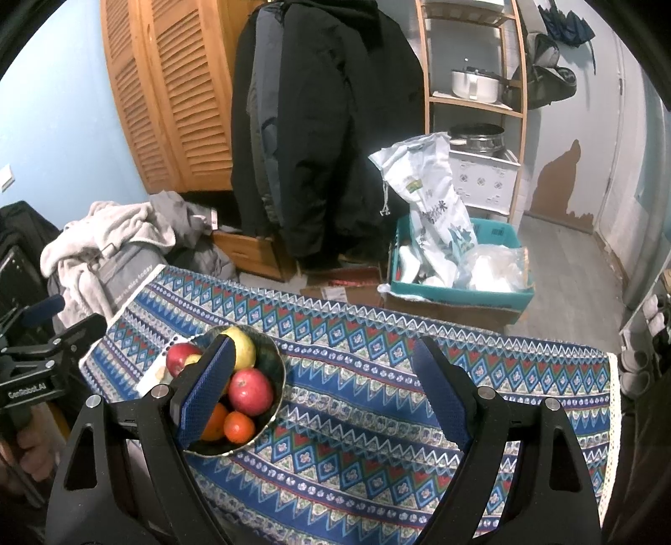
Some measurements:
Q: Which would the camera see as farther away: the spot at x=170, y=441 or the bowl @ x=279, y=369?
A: The bowl @ x=279, y=369.
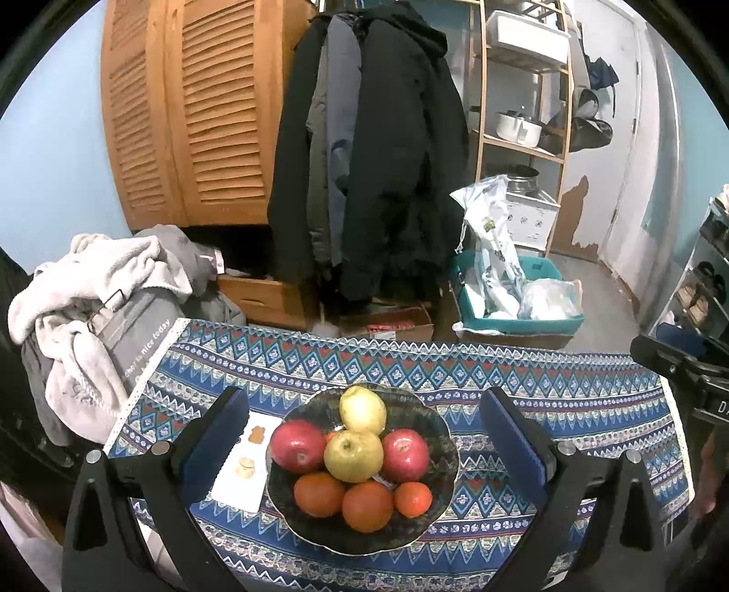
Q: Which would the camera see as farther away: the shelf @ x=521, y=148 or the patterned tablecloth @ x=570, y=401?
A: The shelf.
